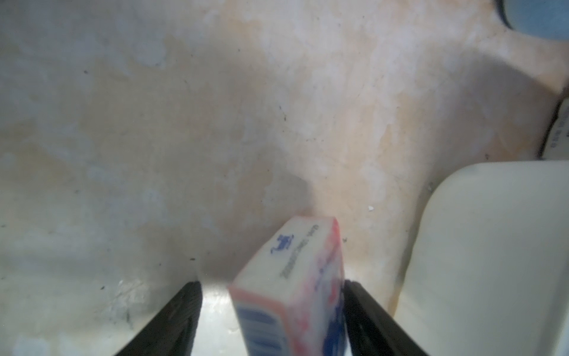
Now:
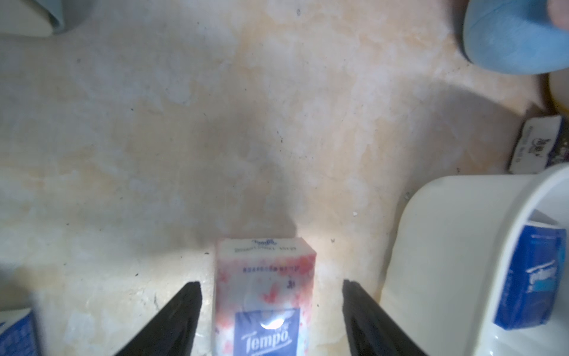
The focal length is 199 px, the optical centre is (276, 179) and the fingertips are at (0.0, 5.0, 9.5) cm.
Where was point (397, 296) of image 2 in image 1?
[420, 304]
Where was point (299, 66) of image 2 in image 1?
[307, 22]
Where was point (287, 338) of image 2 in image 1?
out of view
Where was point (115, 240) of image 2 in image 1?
[71, 246]
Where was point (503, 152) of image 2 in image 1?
[536, 136]
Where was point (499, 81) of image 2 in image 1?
[537, 51]
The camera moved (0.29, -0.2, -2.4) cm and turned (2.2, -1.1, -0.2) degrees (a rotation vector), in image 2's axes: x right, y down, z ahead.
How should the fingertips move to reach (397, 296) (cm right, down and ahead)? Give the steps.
In image 1: (420, 304)
Lens distortion: small
Corrected for the turn = (420, 304) rotated by (-2.2, 1.1, 0.2) degrees = (429, 317)
Shift in x = 429 - 397 = 32 px
Pixels from centre = 429 - 276 = 153 px
Depth = (focal length * move right - pixels from centre * move ahead) / shift = (199 * 0.29 - 153 * (-2.4)) / 32 = (57.71 - (-367.2)) / 32 = 424.91 / 32 = 13.3 cm
Right of the camera: about 8.2 cm
Down from the camera: about 7.4 cm
From the fingertips = (right, down, depth) - fingertips = (8.2, 7.4, 13.3) - (0.0, 5.0, 9.5) = (8.2, 2.4, 3.8) cm
Between the fingers? no
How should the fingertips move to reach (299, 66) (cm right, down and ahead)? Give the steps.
In image 1: (307, 22)
Lens distortion: small
Corrected for the turn = (307, 22) rotated by (-2.2, 1.1, 0.2) degrees = (310, 34)
Shift in y = 34 - 66 = -32 px
Pixels from centre = 34 - 179 = -145 px
Depth = (focal length * move down - pixels from centre * move ahead) / shift = (199 * (-0.2) - (-145) * (-2.4)) / (-32) = (-39.8 - 348) / (-32) = -387.8 / (-32) = 12.1 cm
Right of the camera: about 1.4 cm
Down from the camera: about -6.4 cm
From the fingertips = (right, down, depth) - fingertips = (1.4, -6.4, 12.1) - (0.0, 5.0, 9.5) = (1.4, -11.4, 2.6) cm
Between the fingers? no
